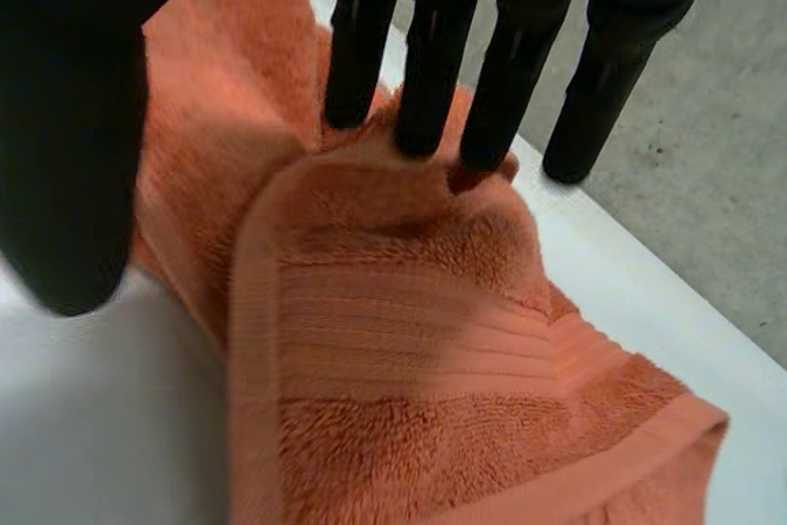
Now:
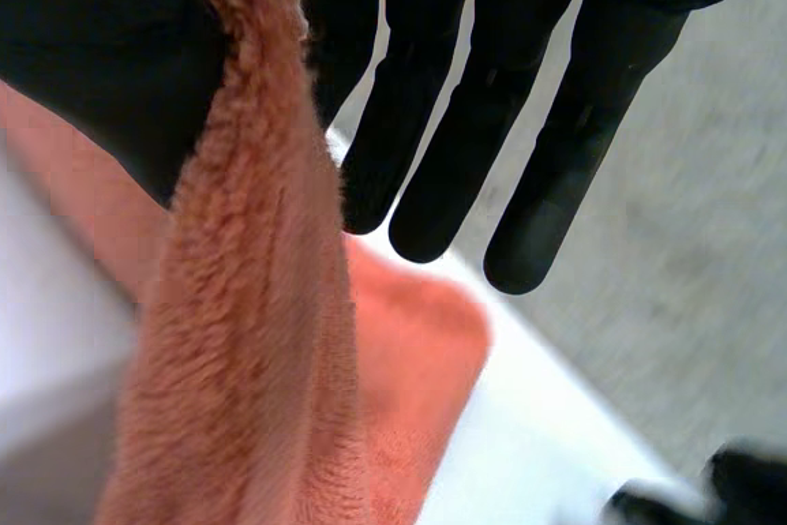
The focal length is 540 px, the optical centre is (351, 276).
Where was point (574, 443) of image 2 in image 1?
[780, 414]
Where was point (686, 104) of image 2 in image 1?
out of view
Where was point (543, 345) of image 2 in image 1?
[719, 315]
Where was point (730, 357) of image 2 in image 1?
out of view
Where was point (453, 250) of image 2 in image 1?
[611, 217]
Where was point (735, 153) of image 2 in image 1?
out of view
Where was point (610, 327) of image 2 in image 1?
out of view
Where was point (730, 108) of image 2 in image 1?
out of view
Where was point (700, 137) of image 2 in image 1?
out of view
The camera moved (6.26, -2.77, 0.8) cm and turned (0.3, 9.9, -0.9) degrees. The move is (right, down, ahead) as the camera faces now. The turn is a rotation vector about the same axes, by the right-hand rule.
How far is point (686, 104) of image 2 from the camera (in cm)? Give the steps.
Same point in image 1: out of view, so can't triangulate
Depth by eye: about 49.1 cm
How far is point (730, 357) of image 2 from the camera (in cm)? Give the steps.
Same point in image 1: out of view, so can't triangulate
Depth by eye: about 51.4 cm
